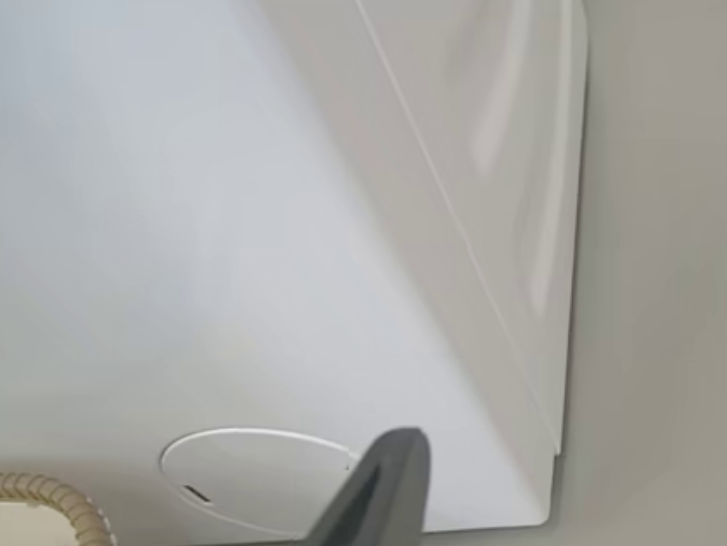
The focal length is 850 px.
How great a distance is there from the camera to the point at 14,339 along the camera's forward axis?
330mm

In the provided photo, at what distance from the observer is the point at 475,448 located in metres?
0.335

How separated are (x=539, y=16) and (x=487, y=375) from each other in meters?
0.245

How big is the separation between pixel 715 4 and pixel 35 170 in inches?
20.78

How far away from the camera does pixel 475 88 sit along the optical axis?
1.122ft

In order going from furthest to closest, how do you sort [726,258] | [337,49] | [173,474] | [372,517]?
[726,258], [173,474], [337,49], [372,517]

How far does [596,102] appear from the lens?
23.38 inches

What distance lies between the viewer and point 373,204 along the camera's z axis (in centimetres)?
24.9

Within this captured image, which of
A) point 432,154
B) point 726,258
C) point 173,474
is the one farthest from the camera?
point 726,258

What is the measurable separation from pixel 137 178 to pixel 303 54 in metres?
0.062

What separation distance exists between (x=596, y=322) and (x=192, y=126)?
0.298 metres

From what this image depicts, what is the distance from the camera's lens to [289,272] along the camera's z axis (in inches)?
10.68

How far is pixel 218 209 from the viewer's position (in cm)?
25.6

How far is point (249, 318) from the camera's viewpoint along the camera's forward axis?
29.5 cm

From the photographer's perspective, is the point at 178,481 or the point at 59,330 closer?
the point at 59,330

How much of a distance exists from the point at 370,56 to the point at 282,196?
1.87 inches

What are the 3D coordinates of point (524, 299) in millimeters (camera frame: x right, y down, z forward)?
(70, 12, 377)

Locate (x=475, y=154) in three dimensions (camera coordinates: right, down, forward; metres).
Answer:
(0.043, -0.046, 0.333)

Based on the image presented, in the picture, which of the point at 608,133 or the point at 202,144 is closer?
the point at 202,144

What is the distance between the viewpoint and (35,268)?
0.295 meters

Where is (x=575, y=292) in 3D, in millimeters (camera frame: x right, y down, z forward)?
(122, 11, 490)

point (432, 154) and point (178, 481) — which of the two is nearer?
point (432, 154)

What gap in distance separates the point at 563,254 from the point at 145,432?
230mm
